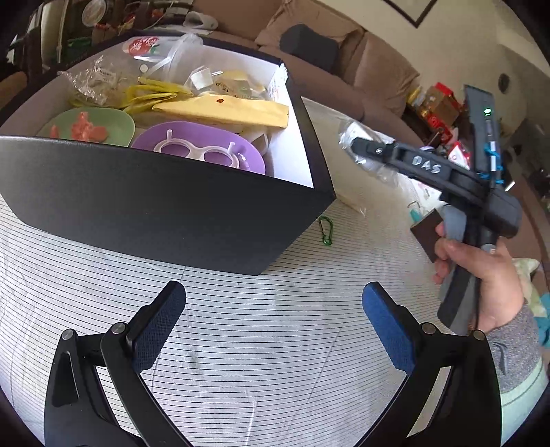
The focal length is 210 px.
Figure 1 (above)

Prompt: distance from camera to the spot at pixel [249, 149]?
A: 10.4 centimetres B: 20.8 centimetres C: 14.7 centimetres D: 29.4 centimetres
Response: B

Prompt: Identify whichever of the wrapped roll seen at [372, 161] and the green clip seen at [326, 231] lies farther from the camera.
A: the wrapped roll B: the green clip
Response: B

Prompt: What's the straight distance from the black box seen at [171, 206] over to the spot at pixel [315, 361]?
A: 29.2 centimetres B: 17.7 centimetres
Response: B

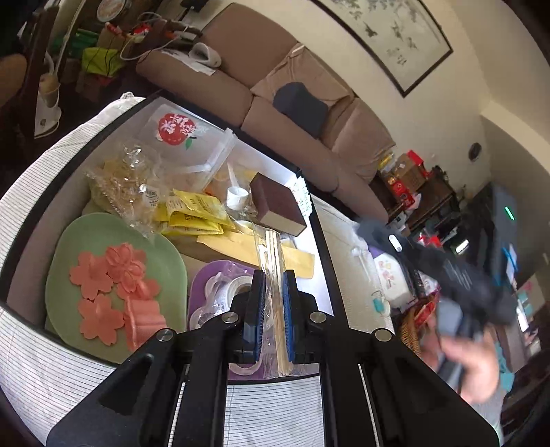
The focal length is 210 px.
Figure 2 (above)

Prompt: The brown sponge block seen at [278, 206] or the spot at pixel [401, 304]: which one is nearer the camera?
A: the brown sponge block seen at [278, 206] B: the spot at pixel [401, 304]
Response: A

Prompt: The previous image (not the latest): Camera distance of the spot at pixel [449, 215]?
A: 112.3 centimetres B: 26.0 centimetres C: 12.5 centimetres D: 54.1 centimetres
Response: C

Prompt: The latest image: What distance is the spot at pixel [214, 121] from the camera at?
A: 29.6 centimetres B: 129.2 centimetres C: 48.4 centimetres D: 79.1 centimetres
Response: A

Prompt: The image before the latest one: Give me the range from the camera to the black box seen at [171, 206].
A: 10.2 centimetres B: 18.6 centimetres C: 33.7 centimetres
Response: A

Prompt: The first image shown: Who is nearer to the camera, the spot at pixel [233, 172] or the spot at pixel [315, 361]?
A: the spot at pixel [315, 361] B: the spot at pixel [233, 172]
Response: B

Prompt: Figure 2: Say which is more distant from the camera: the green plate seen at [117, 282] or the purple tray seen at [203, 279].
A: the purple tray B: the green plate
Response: A

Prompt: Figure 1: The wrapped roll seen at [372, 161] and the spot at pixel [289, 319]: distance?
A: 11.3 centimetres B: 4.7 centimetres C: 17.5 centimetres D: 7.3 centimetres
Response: C

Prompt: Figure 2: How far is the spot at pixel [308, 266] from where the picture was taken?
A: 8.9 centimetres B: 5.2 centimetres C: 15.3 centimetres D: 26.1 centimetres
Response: D

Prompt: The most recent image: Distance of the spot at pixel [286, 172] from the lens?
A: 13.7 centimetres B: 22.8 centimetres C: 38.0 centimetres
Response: C

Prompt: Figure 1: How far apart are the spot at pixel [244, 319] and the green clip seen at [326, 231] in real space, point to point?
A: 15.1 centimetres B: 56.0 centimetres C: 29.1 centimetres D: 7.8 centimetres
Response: A

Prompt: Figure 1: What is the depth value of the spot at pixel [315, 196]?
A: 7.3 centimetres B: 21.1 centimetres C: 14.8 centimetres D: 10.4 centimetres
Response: D

